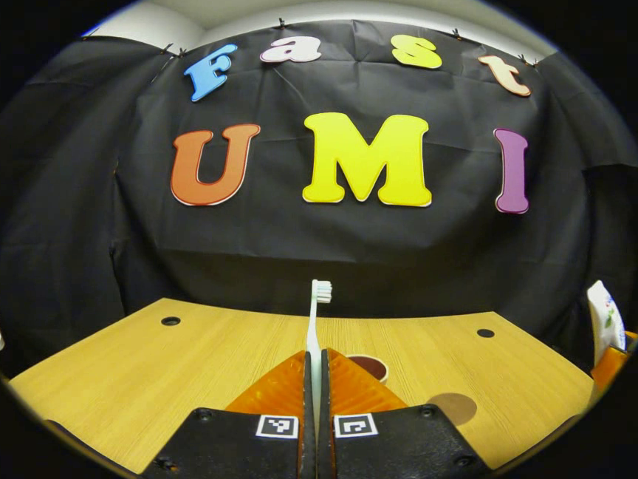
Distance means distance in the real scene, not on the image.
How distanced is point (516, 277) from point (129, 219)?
128.7cm

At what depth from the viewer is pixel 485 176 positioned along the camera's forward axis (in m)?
0.54

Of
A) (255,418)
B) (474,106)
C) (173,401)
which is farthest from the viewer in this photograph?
(474,106)

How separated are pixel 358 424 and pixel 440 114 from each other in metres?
0.79

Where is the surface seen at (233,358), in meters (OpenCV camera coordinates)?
(-0.165, 0.257, 0.381)

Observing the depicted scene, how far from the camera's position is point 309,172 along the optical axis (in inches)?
23.40

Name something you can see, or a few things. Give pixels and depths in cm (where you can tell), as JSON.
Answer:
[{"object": "wooden desktop", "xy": [142, 367], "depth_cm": 27.9}, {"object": "round brown coaster", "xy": [454, 407], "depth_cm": 23.1}, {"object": "cup", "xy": [371, 366], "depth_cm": 27.5}, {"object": "white toothbrush", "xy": [314, 330]}, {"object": "toothpaste tube", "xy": [606, 319]}]

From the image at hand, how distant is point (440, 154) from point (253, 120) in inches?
21.48

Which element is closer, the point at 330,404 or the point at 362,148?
the point at 330,404

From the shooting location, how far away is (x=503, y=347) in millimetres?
374

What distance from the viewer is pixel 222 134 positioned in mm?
602

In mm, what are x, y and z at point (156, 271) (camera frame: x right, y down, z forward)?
(-529, 109, 629)

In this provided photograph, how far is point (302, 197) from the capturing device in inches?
23.38

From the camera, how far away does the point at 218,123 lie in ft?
1.98

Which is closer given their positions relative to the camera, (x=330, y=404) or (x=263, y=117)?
(x=330, y=404)

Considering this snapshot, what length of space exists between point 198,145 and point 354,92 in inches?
19.85

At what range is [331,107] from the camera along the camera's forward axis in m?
0.58

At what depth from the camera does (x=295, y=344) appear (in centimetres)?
45.4
